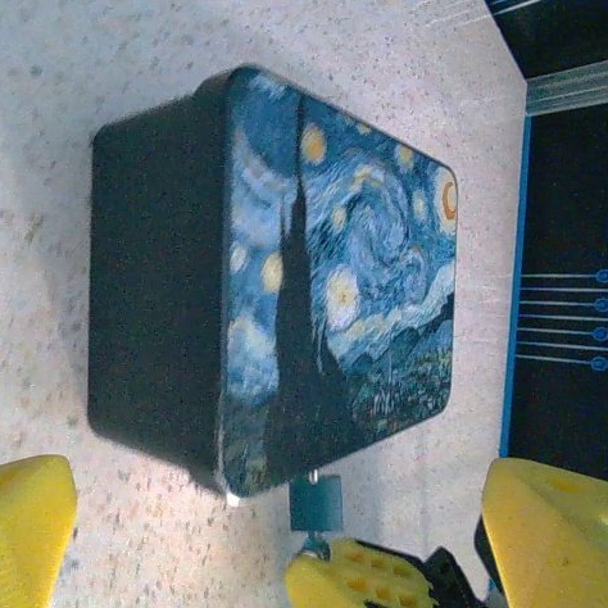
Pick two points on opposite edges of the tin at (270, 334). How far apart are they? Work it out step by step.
Real span: about 12.6 cm
Endpoints: (266, 487), (278, 77)
Span in the image = sqrt((278 - 266)^2 + (487 - 77)^2) = 410 px
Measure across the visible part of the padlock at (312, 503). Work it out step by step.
Real span: about 2.4 cm
Endpoints: (290, 504), (341, 502)
Span in the image = sqrt((341 - 290)^2 + (504 - 502)^2) = 51 px
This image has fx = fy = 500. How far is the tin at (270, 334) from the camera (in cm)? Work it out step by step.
Depth = focal length * real span / span in the image = 500 * 12.6 / 410 = 15.4 cm
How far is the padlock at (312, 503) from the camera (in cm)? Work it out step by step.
Depth = focal length * real span / span in the image = 500 * 2.4 / 51 = 23.5 cm
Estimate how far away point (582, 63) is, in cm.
63.6
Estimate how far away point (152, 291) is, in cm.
15.9
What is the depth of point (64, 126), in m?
0.18
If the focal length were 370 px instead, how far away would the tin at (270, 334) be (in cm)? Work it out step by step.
Depth = focal length * real span / span in the image = 370 * 12.6 / 410 = 11.4 cm
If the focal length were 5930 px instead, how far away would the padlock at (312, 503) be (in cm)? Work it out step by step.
Depth = focal length * real span / span in the image = 5930 * 2.4 / 51 = 279.1 cm
